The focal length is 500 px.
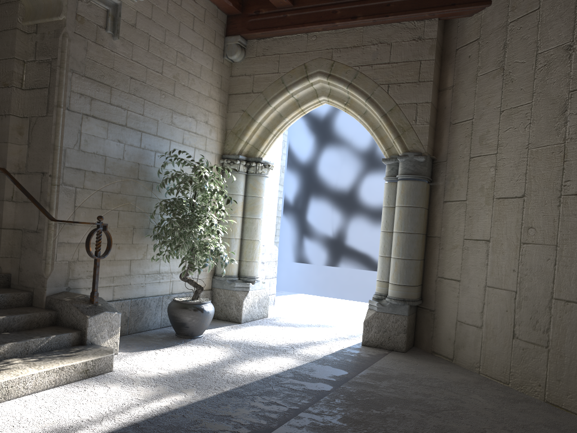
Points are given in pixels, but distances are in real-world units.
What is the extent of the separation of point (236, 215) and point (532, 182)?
2.86 metres

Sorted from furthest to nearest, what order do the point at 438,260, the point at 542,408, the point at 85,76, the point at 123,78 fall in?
1. the point at 438,260
2. the point at 123,78
3. the point at 85,76
4. the point at 542,408

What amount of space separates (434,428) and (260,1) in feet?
13.9

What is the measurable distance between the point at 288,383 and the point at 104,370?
3.80 feet

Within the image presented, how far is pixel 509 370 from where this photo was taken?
358 cm

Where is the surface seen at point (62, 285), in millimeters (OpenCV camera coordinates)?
(-1632, 327, 3610)

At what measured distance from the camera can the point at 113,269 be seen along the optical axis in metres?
4.04

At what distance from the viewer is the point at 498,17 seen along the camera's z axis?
3.94 m

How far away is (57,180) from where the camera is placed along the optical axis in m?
3.51

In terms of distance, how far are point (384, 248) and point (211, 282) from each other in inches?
73.0

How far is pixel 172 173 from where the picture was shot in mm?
4372

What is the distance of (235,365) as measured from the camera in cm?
354

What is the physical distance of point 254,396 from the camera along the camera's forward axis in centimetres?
292

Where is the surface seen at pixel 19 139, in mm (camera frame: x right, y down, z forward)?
(-1962, -730, 3640)

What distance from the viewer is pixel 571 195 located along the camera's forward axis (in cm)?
319

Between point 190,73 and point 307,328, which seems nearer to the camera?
point 190,73

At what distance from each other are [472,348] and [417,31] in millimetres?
2764

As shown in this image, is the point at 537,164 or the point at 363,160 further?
the point at 363,160

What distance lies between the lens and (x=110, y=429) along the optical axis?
7.55 feet

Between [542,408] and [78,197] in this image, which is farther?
[78,197]

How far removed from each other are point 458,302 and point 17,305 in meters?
3.36

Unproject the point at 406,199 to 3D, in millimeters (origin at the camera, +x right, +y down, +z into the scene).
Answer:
(1041, -352, 4400)

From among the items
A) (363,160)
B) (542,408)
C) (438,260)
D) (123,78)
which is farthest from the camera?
(363,160)
